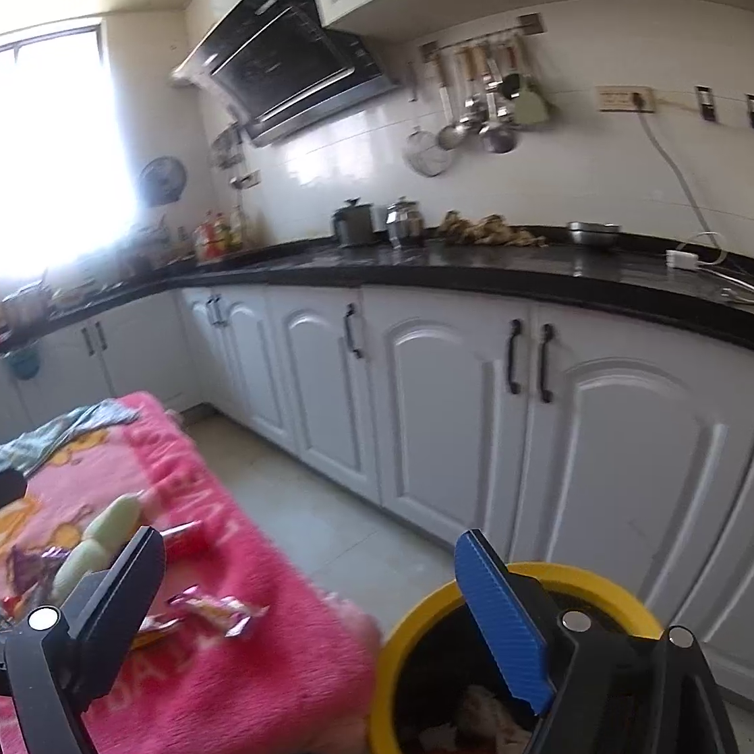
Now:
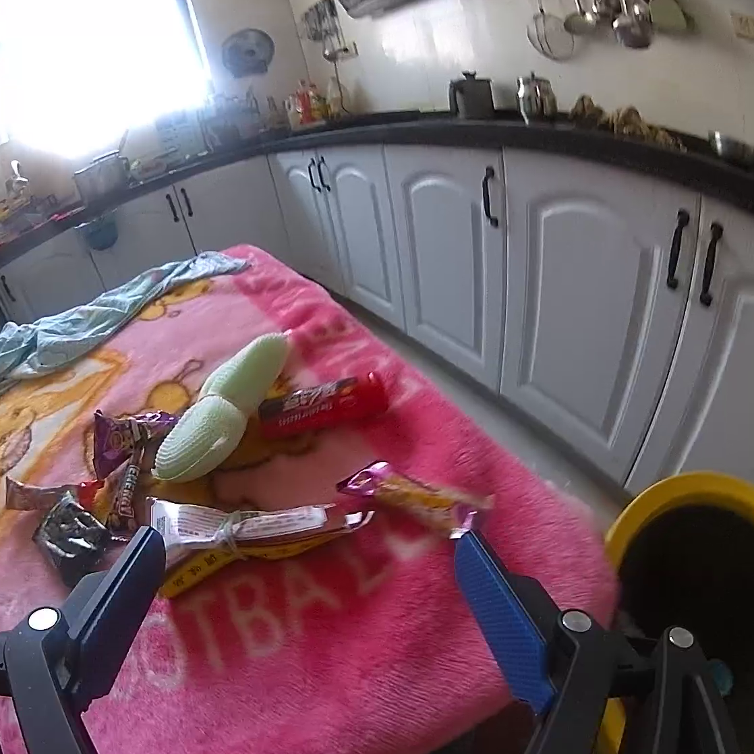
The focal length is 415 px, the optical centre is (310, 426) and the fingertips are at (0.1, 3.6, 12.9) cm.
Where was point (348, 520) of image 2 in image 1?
[167, 625]
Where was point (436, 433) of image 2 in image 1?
[240, 563]
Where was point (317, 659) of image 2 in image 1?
[149, 711]
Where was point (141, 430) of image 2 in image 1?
[46, 562]
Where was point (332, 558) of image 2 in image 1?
[162, 648]
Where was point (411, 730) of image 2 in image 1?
out of view
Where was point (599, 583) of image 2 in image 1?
[350, 665]
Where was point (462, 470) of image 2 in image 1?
[250, 590]
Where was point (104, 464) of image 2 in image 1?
[21, 584]
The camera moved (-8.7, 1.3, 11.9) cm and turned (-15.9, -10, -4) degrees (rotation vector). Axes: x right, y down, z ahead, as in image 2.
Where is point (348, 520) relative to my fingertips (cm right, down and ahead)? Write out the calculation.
Same point in image 1: (167, 625)
Lens distortion: too large to triangulate
Estimated depth ~ 21.5 cm
Right of the camera = (x - centre x) * depth / focal length = (348 - 310) * 21.5 / 415 = 2.0 cm
Down from the camera = (y - centre y) * depth / focal length = (520 - 426) * 21.5 / 415 = 4.9 cm
From the fingertips = (right, down, depth) - fingertips = (2.0, 4.9, 21.5) - (0.1, 3.6, 12.9) = (1.9, 1.3, 8.6) cm
Is that point where the fingertips would close? no
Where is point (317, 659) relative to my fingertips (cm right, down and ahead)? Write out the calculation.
Same point in image 1: (149, 711)
Lens distortion: too large to triangulate
Estimated depth ~ 17.9 cm
Right of the camera ~ 0.3 cm
Down from the camera ~ 11.3 cm
From the fingertips = (right, down, depth) - fingertips = (0.3, 11.3, 17.9) - (0.1, 3.6, 12.9) = (0.2, 7.7, 5.0) cm
Is that point where the fingertips would close? no
